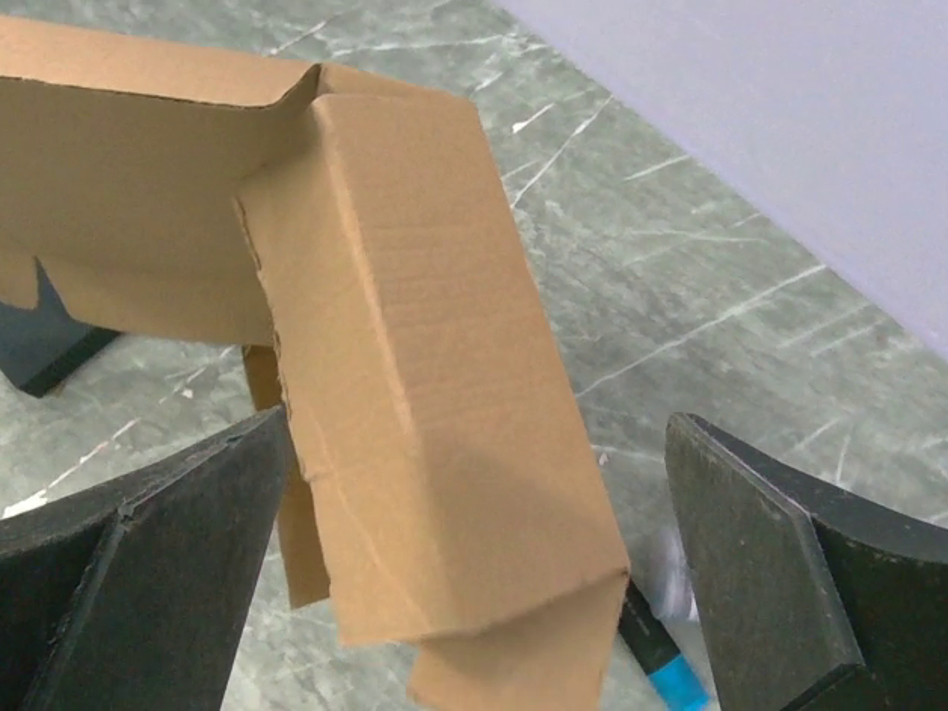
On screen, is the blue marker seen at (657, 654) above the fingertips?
Nope.
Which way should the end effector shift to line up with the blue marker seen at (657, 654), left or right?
My answer: right.
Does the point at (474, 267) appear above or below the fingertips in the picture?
The point at (474, 267) appears above the fingertips in the picture.
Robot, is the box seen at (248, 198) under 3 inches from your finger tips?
nope
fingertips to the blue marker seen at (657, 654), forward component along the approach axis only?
I'd say 3.7 centimeters.
